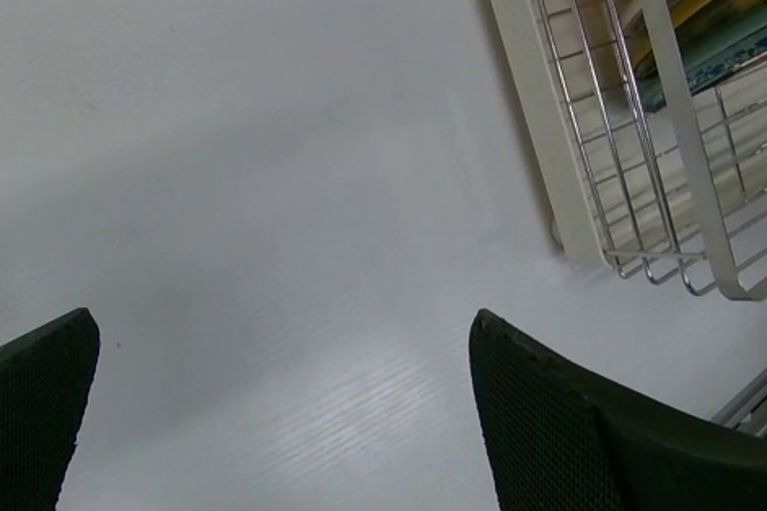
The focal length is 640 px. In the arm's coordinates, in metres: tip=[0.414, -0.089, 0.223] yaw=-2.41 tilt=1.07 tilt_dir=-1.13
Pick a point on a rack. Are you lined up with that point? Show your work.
Rack: pixel (701, 192)
Where the gripper would land, going straight down: (109, 317)
Offset right in the image: about 0.308 m
Offset up in the image: about 0.075 m
Image right, in the arm's axes = (cos(yaw), sin(yaw)) = (cos(-2.41), sin(-2.41)) = (-0.744, -0.668)
Image up, in the arm's axes = (-sin(yaw), cos(yaw)) = (0.668, -0.744)
Move = offset right * image right + offset up * image up = 0.308 * (-0.744, -0.668) + 0.075 * (0.668, -0.744) = (-0.179, -0.262) m
Target = tip + move = (0.414, -0.089) + (-0.179, -0.262) = (0.235, -0.351) m
Length of the move = sqrt((-0.179)^2 + (-0.262)^2) = 0.317 m
Lined up (within 0.02 m)? 0.317 >= 0.02, so no
